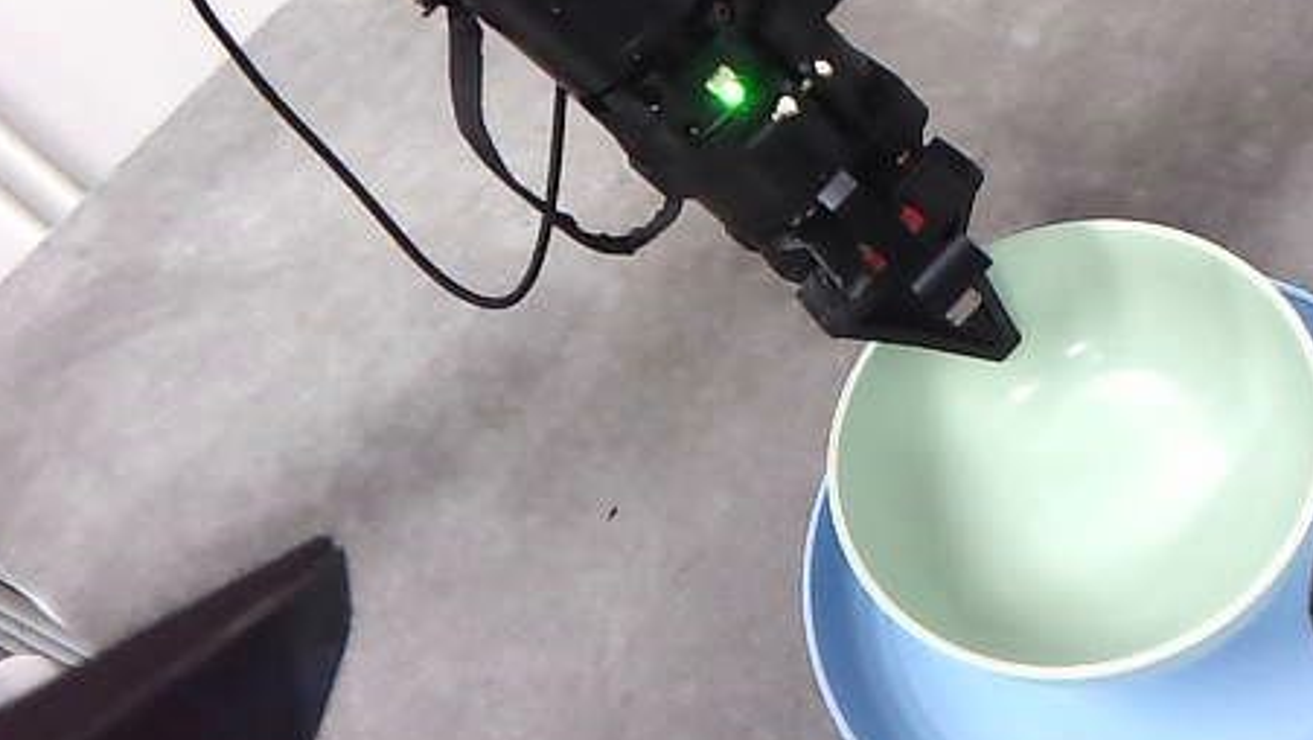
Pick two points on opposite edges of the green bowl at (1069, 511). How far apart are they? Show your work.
Real size ≈ 13.6 cm
Edges: (893, 613), (1283, 298)
Apparent size = sqrt((1283 - 893)^2 + (613 - 298)^2) = 501 px
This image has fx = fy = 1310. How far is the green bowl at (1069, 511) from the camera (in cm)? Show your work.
Depth = focal length * real size / apparent size = 1310 * 13.6 / 501 = 35.6 cm
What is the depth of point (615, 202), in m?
0.603
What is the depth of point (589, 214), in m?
0.603
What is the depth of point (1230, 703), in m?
0.367
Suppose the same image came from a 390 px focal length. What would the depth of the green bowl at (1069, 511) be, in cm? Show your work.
Depth = focal length * real size / apparent size = 390 * 13.6 / 501 = 10.6 cm
